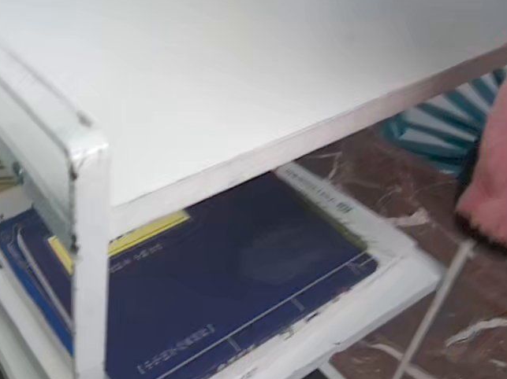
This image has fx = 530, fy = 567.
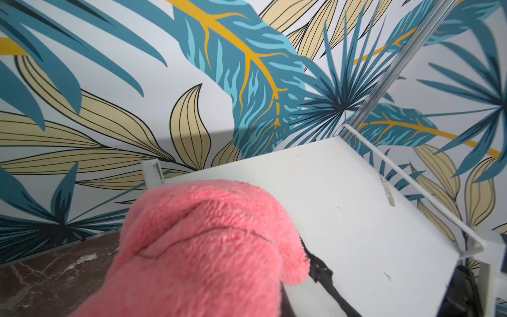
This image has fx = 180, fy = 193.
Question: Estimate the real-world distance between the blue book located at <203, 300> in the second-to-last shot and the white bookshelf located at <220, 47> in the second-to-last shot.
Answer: 5.6 in

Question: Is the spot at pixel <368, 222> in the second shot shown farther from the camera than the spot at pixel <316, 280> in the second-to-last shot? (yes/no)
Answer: no

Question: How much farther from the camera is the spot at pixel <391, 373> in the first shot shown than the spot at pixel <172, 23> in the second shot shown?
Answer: 13.7 in

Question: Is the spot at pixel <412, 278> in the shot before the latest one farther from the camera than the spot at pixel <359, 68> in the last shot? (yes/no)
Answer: no

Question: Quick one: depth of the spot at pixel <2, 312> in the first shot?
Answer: 11.6 in

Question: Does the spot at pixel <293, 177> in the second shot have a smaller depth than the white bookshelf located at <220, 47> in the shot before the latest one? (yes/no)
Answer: yes

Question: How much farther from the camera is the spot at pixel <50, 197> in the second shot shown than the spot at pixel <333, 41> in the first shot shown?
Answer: 1.8 in

